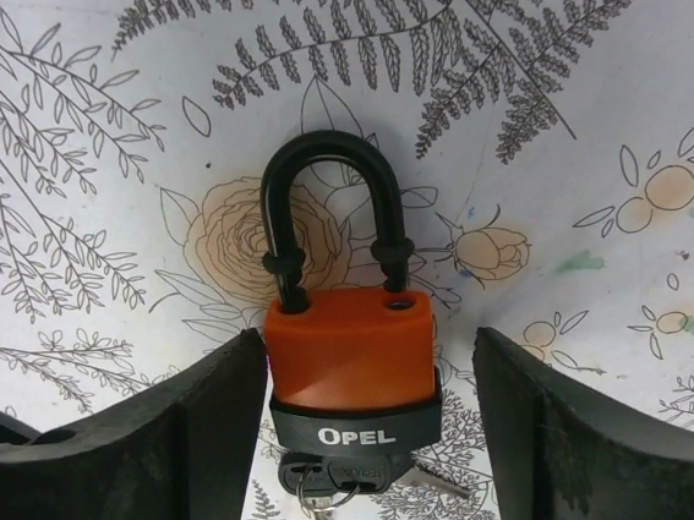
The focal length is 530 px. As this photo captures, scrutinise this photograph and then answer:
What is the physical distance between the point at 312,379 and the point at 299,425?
1.5 cm

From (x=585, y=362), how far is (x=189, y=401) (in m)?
0.115

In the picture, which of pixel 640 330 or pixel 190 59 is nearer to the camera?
pixel 190 59

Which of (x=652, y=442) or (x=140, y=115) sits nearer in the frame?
(x=652, y=442)

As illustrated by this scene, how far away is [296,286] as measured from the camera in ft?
0.432

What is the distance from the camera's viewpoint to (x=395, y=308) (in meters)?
0.131

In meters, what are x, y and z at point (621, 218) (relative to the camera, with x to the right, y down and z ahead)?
(0.067, -0.010, 0.126)

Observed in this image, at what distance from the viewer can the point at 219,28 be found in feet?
0.353

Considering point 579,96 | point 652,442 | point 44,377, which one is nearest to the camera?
point 652,442

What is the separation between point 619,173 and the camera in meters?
0.119

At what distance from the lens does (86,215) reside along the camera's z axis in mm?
134

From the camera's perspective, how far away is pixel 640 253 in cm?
13.1

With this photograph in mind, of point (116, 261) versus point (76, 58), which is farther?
point (116, 261)

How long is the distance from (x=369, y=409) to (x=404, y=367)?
15 millimetres

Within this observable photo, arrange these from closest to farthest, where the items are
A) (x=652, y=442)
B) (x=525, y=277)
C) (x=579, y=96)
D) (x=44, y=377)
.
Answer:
(x=652, y=442) → (x=579, y=96) → (x=525, y=277) → (x=44, y=377)

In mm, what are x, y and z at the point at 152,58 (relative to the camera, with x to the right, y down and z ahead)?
(-40, -42, 112)

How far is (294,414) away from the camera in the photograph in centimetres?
13.7

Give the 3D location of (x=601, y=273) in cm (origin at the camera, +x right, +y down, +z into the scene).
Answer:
(6.7, 0.4, 13.5)

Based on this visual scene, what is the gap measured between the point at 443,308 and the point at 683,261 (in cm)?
6.3

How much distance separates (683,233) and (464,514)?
13.3 cm

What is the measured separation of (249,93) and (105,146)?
36 mm

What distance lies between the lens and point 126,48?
0.111 m

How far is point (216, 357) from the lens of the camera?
117 mm
